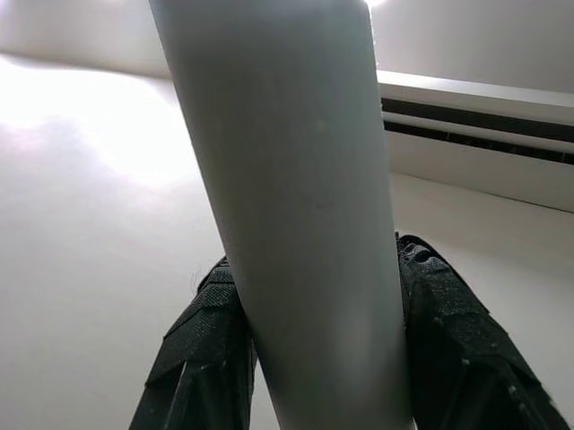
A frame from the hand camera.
Operator: What's the distance between the spot at column 233, row 301 and the spot at column 430, row 329 (centimeters)? Use a full sentence.
Robot: The actual distance between the spot at column 233, row 301 and the spot at column 430, row 329 is close to 3.6 centimeters.
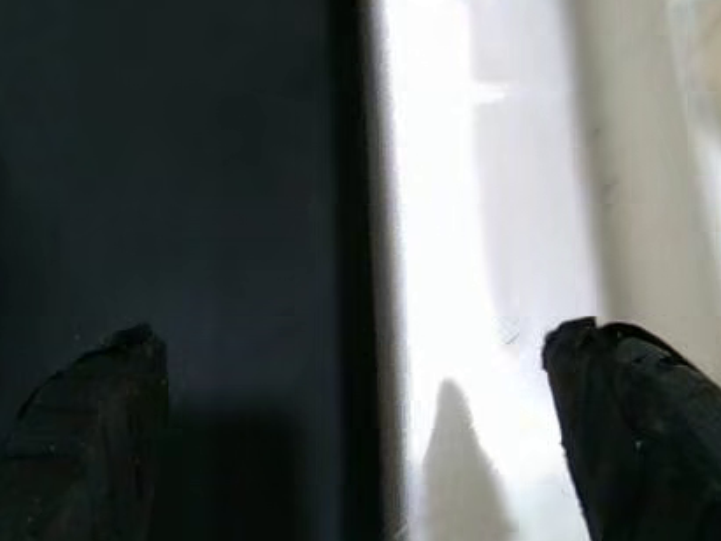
Operator: What's the distance between the spot at column 709, row 422 and the spot at column 297, row 359 (centimeters)? Use a full sentence.
Robot: The actual distance between the spot at column 709, row 422 and the spot at column 297, row 359 is close to 9.4 centimeters.
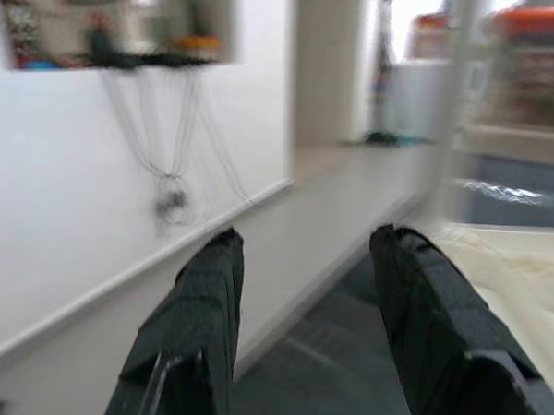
Operator: What's the distance between the spot at column 412, row 243 and the spot at column 20, row 1 (centimeters)? Use a full sentence.
Robot: The actual distance between the spot at column 412, row 243 and the spot at column 20, row 1 is close to 136.2 centimeters.
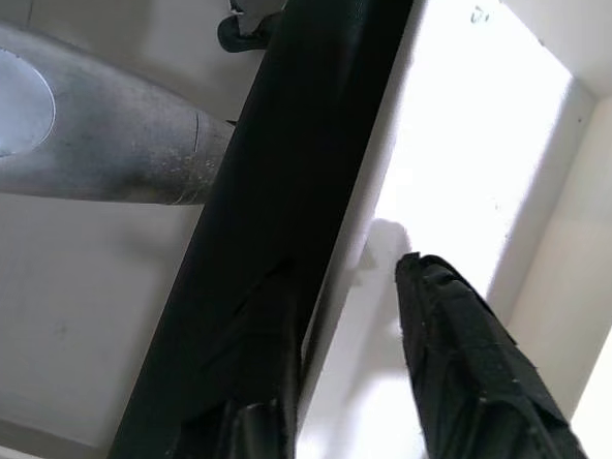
Operator: What's the distance between the spot at column 311, row 187 and the spot at column 529, row 405 (centimeters)? Use a full sentence.
Robot: The actual distance between the spot at column 311, row 187 and the spot at column 529, row 405 is close to 7.4 centimeters.
